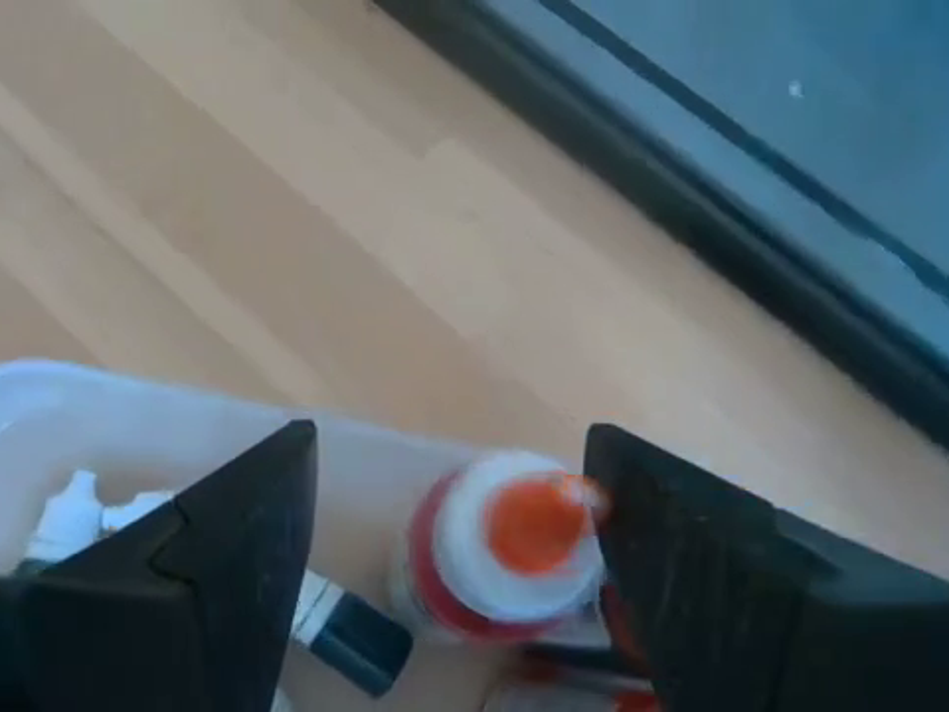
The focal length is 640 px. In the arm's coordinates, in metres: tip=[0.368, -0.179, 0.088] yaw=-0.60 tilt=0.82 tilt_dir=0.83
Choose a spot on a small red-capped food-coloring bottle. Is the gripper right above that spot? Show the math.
Small red-capped food-coloring bottle: pixel (497, 538)
Spot straight below the gripper: (377, 552)
Offset right in the image ≈ 0.005 m
Offset up in the image ≈ -0.013 m, after correcting for the viewing angle (in raw pixels, the point is above the landing spot)
Image right, in the arm's axes = (cos(yaw), sin(yaw)) = (cos(-0.60), sin(-0.60)) = (0.825, -0.565)
Image up, in the arm's axes = (-sin(yaw), cos(yaw)) = (0.565, 0.825)
Move = offset right × image right + offset up × image up = 0.005 × (0.825, -0.565) + (-0.013) × (0.565, 0.825) = (-0.003, -0.014) m
New position = tip + move = (0.368, -0.179) + (-0.003, -0.014) = (0.365, -0.193) m
Length of the move = √((-0.003)² + (-0.014)²) = 0.014 m
Lined up (within 0.02 m)? 0.014 < 0.02, so yes
